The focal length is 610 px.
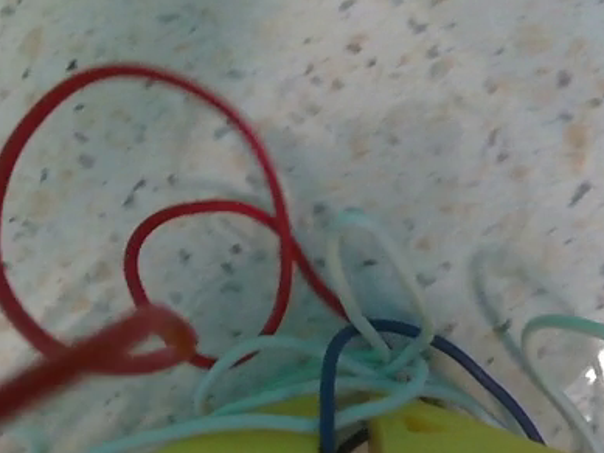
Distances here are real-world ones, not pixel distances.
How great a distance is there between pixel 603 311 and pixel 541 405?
18 millimetres

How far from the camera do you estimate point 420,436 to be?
76 mm

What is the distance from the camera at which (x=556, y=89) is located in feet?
0.302

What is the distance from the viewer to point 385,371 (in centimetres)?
9.7

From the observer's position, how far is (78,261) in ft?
0.335

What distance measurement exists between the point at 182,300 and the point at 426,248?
0.132ft

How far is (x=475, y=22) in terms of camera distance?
3.64 inches

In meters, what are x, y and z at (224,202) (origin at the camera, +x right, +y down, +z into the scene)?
(-0.012, -0.004, 0.099)

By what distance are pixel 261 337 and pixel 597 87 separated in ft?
0.218

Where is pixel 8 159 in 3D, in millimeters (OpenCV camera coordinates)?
(-48, -11, 102)

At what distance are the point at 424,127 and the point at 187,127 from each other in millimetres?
38

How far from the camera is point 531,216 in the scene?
0.309 ft

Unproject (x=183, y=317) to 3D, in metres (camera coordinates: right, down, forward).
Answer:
(-0.019, 0.015, 0.101)

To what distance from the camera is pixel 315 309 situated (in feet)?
0.325

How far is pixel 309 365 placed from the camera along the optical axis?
99 mm

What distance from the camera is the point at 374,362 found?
0.098m

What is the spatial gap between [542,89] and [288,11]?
0.138 feet

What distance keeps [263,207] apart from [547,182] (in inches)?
1.78
